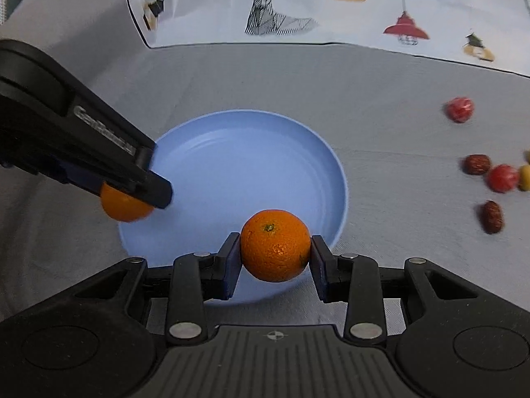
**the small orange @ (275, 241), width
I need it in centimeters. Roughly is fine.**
3cm

